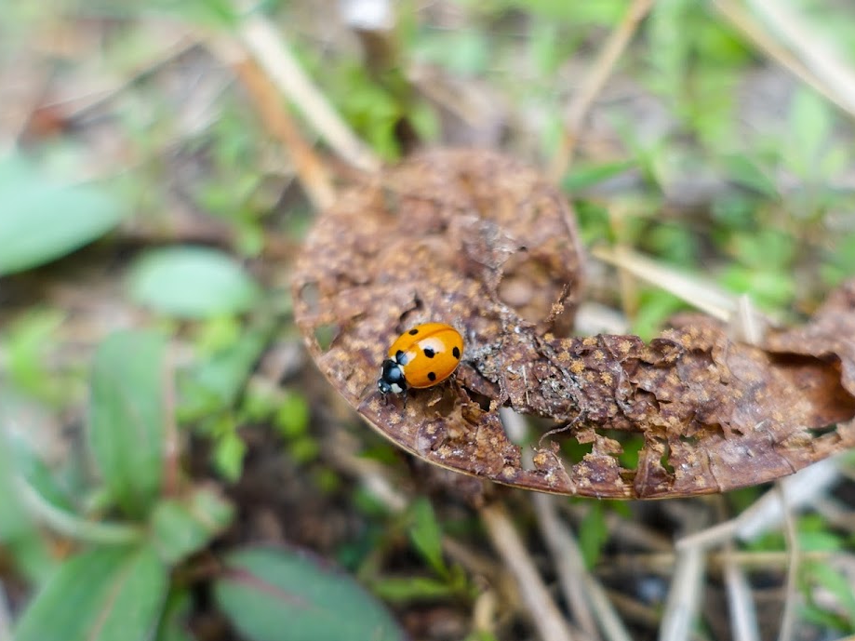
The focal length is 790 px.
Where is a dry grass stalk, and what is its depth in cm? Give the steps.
Position in the image: (301, 90)
Opposite edges: (243, 17), (370, 171)
Size in pixels = sqrt((370 - 243)^2 + (171 - 17)^2) = 200 px
True size ≈ 2.4 cm
Distance = focal length * true size / size in pixels = 790 * 2.4 / 200 = 9.5 cm
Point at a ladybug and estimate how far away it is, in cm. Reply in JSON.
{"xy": [420, 357], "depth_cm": 5.6}
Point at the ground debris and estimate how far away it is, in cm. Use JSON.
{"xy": [623, 384], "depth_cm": 5.6}
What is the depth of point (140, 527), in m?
0.07
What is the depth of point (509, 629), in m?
0.07
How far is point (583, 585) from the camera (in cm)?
7.4
